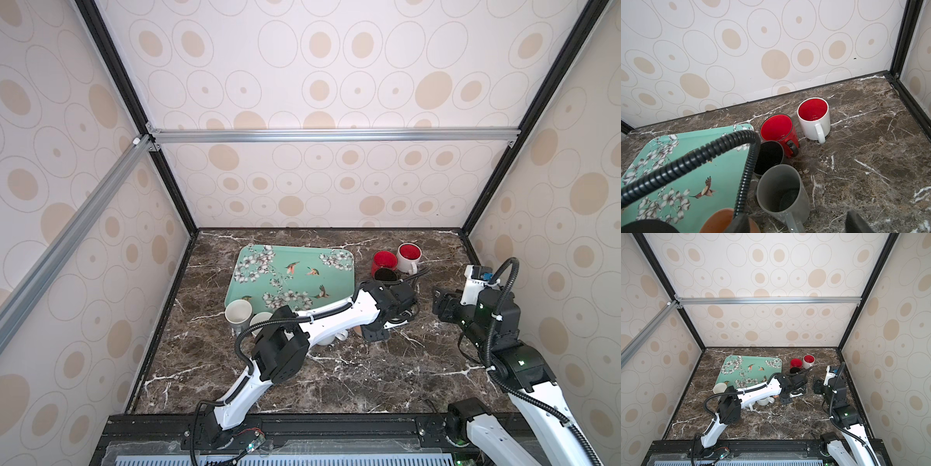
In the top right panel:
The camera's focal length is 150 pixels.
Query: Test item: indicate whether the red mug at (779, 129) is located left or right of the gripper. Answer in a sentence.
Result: To grasp the red mug at (779, 129), the jaws have to slide left.
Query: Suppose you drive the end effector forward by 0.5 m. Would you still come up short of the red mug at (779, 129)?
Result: No.
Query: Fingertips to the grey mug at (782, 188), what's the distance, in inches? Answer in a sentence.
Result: The separation between the fingertips and the grey mug at (782, 188) measures 10.2 in.
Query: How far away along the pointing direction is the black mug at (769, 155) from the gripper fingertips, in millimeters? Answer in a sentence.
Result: The approach depth from the fingertips to the black mug at (769, 155) is about 255 mm.
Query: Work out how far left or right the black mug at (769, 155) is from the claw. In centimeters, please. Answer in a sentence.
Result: To line the gripper up with the black mug at (769, 155), it needs to move 6.7 cm left.
